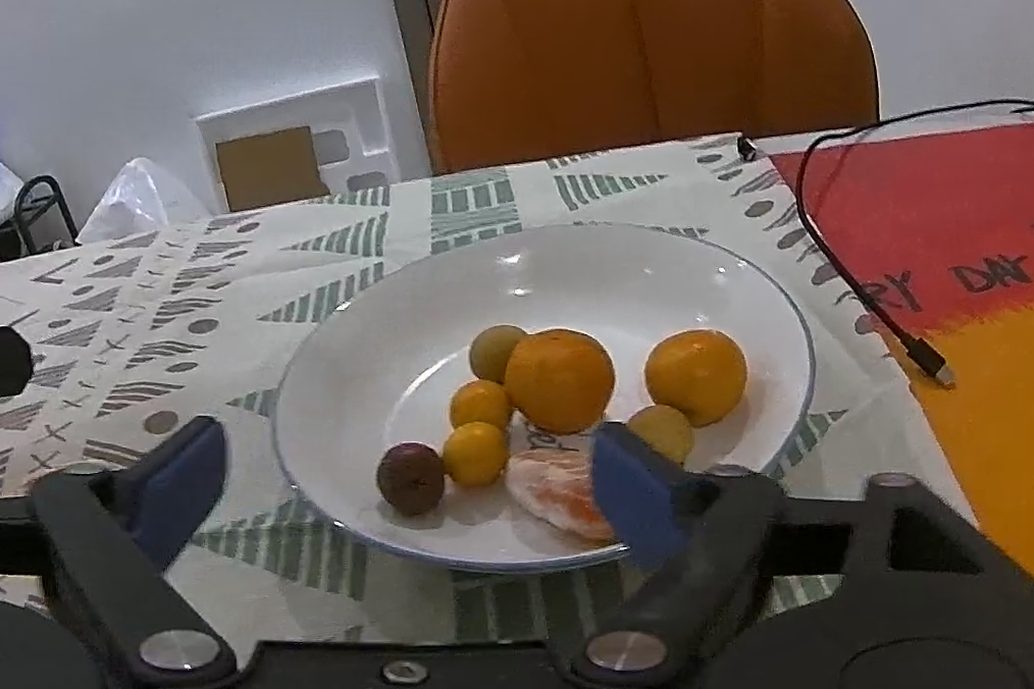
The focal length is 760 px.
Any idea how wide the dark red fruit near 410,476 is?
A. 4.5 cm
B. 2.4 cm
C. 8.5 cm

B

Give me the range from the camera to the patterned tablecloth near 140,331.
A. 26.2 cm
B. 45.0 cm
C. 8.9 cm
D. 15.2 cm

B

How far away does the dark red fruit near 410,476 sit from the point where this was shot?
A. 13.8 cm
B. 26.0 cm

B

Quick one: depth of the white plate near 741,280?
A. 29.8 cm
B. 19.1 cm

A

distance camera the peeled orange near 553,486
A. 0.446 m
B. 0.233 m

B

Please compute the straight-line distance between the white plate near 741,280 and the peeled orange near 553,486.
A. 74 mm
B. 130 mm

B

